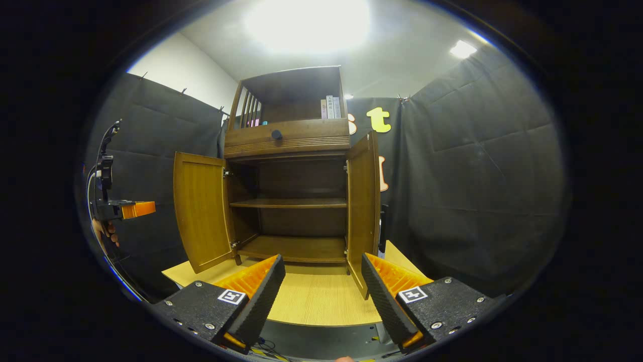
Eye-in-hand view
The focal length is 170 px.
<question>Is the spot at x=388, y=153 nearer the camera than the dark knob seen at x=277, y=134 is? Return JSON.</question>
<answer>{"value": false}</answer>
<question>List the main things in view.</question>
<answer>Wooden cabinet, gripper fingers, dark curtains, light wooden tabletop, wall letters, ceiling lights.</answer>
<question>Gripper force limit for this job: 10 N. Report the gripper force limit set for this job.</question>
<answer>10 N</answer>
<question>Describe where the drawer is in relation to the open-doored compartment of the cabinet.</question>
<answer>The drawer is directly above the compartment with the open doors.</answer>
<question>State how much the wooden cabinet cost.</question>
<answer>Can't tell from the photo.</answer>
